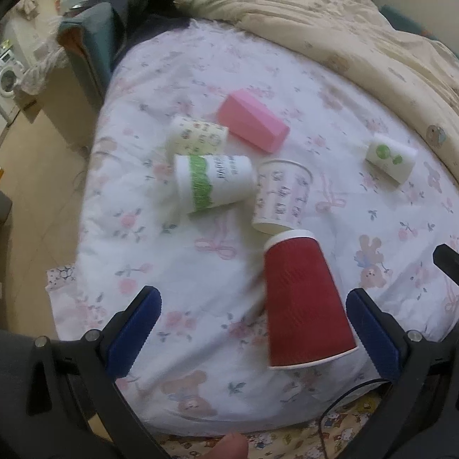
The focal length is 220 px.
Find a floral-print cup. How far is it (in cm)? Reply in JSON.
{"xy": [284, 180], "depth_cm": 22.2}
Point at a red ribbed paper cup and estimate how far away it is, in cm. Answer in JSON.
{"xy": [309, 330], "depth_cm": 15.5}
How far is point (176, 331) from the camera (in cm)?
20.0
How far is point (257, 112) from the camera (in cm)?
26.7
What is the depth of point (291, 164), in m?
0.22
